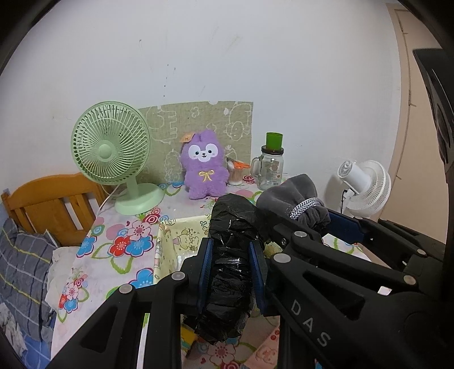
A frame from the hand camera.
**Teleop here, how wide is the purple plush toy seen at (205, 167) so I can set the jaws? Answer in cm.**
Probably around 13.1 cm.

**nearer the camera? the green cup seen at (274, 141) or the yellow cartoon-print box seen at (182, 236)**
The yellow cartoon-print box is closer.

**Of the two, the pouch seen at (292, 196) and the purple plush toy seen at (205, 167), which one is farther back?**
The purple plush toy, by depth.

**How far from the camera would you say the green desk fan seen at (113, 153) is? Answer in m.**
The green desk fan seen at (113, 153) sits about 0.320 m away.

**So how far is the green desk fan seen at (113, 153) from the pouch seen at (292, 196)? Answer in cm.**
Approximately 37.5 cm.

